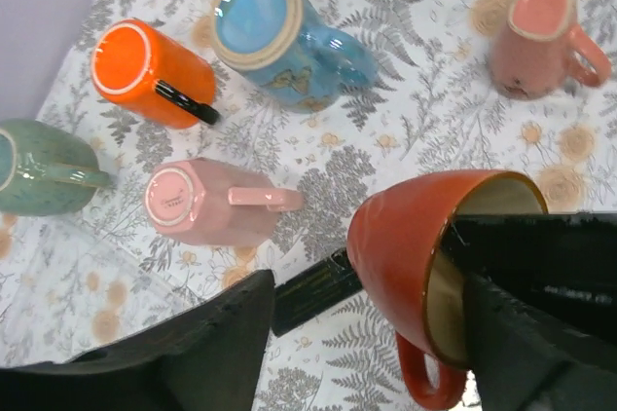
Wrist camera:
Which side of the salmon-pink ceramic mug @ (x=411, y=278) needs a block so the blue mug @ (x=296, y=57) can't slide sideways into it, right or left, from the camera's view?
Left.
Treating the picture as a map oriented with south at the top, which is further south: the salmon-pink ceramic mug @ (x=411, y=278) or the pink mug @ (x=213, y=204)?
The pink mug.
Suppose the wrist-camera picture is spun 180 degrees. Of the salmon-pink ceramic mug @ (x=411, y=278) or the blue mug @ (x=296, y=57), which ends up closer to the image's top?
The salmon-pink ceramic mug.
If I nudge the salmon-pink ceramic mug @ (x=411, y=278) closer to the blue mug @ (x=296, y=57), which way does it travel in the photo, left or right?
Left.
